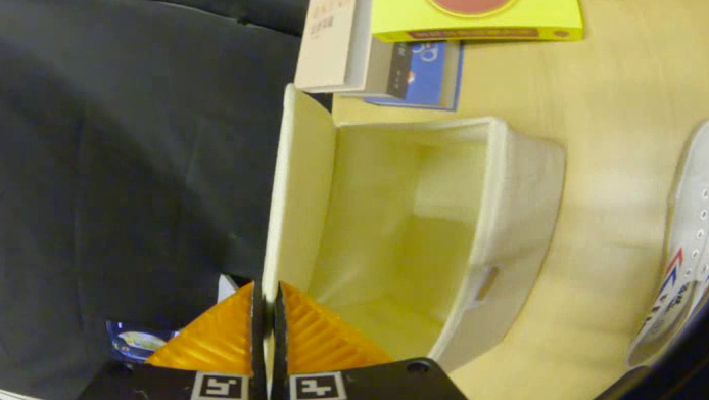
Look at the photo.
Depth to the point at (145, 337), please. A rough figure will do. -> 82 centimeters
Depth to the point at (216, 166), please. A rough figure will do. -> 88 centimeters
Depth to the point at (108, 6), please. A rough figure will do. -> 56 centimeters
